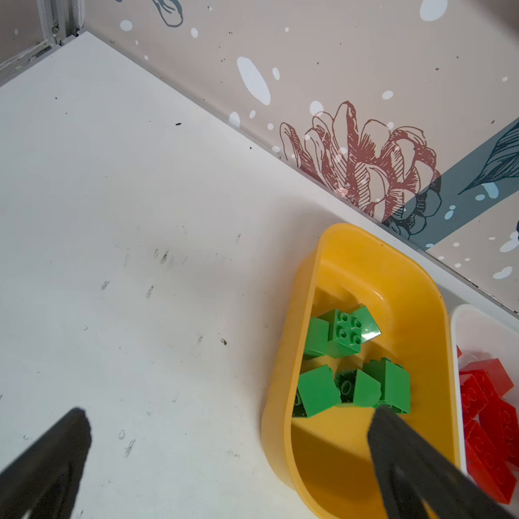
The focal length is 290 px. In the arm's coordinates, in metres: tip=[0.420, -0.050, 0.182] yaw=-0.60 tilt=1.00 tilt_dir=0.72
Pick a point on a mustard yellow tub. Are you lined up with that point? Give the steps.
Mustard yellow tub: pixel (354, 271)
Where the gripper would land, going straight down: (147, 421)
Error right in the picture ~ 0.227 m
Error up in the picture ~ 0.148 m
Picture right, in the arm's axes = (cos(yaw), sin(yaw)) = (cos(-0.60), sin(-0.60)) = (0.825, -0.565)
Picture up, in the arm's axes = (-sin(yaw), cos(yaw)) = (0.565, 0.825)
Move = error right * picture right + error up * picture up = 0.227 * (0.825, -0.565) + 0.148 * (0.565, 0.825) = (0.271, -0.006) m
New position = tip + move = (0.420, -0.050) + (0.271, -0.006) = (0.691, -0.056) m
Length of the move = sqrt(0.271**2 + (-0.006)**2) = 0.271 m
Lined up (within 0.02 m)? 0.271 >= 0.02, so no
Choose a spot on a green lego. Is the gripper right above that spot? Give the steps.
Green lego: pixel (395, 379)
Where the gripper would land, going straight down: (147, 421)
Error right in the picture ~ 0.232 m
Error up in the picture ~ 0.031 m
Picture right, in the arm's axes = (cos(yaw), sin(yaw)) = (cos(-0.60), sin(-0.60)) = (0.825, -0.565)
Picture up, in the arm's axes = (-sin(yaw), cos(yaw)) = (0.565, 0.825)
Move = error right * picture right + error up * picture up = 0.232 * (0.825, -0.565) + 0.031 * (0.565, 0.825) = (0.209, -0.106) m
New position = tip + move = (0.420, -0.050) + (0.209, -0.106) = (0.629, -0.156) m
Length of the move = sqrt(0.209**2 + (-0.106)**2) = 0.234 m
Lined up (within 0.02 m)? 0.234 >= 0.02, so no
